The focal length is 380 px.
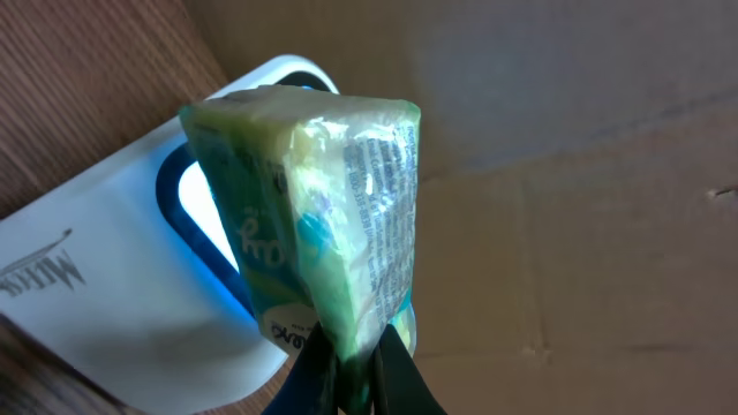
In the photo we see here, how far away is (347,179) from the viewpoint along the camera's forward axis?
69mm

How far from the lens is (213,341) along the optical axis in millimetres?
126

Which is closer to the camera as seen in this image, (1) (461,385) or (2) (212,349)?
(2) (212,349)

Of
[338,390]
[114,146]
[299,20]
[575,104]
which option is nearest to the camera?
[338,390]

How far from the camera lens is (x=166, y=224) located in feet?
0.36

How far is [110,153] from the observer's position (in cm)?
16.2

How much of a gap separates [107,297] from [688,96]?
245mm

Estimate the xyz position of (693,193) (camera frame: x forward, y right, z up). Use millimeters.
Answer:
(184, 163, 6)

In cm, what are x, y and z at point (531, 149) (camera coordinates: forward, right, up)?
(20.3, 9.0, 3.1)

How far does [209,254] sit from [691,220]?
0.749 feet

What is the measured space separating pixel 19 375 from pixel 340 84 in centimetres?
19.3

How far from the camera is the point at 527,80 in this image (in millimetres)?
187

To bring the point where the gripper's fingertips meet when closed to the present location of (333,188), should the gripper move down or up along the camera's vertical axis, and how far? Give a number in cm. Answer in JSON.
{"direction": "up", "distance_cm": 3.8}

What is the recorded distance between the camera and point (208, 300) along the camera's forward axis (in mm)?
120

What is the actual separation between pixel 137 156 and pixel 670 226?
244 millimetres

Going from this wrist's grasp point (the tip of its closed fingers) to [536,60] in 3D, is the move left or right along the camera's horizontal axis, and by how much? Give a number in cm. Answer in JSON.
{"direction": "right", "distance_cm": 8.4}

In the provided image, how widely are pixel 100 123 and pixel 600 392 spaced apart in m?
0.35

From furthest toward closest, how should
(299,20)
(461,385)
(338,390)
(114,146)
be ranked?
(461,385) → (299,20) → (114,146) → (338,390)

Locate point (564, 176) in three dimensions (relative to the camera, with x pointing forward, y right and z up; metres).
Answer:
(0.204, 0.109, 0.016)

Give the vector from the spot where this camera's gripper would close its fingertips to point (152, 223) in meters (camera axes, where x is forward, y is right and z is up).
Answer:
(0.013, -0.061, 0.030)

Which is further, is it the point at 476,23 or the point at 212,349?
the point at 476,23

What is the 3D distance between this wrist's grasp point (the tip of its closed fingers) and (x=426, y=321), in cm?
21.8

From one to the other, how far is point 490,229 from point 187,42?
0.21 m

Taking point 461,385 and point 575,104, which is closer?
point 575,104

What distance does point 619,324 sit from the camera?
0.24 m

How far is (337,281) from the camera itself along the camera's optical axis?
7.0cm

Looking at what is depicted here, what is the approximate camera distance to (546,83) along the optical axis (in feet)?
0.61
